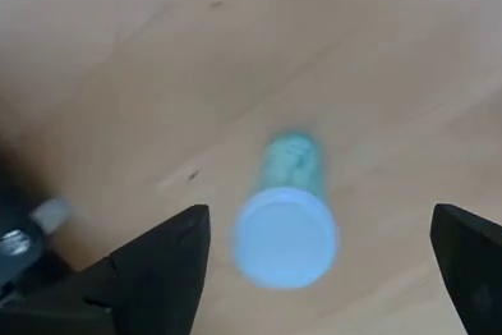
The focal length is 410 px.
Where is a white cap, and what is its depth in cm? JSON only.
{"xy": [285, 247], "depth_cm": 10.6}
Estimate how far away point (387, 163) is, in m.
0.16
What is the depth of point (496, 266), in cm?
7.6
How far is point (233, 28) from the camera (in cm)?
14.8
